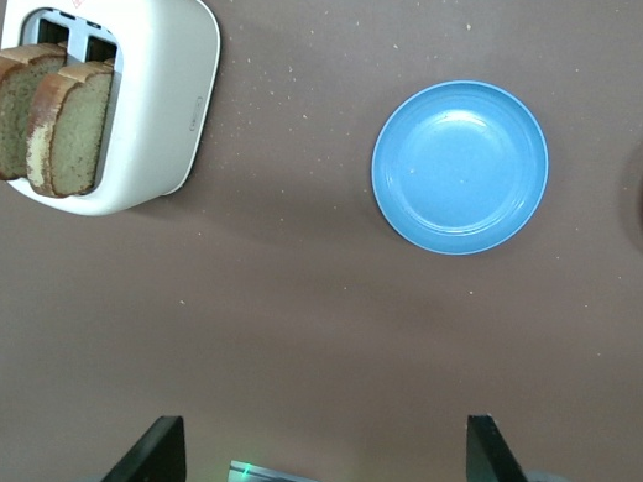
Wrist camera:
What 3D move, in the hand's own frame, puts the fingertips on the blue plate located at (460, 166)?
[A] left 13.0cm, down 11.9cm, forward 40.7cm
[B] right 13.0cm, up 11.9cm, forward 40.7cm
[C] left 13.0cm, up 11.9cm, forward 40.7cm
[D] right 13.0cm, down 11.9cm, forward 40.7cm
B
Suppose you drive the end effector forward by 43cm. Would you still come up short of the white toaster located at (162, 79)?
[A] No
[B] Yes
A
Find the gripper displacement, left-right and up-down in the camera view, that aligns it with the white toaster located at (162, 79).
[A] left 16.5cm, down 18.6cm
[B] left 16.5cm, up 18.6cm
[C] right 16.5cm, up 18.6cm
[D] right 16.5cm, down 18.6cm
B
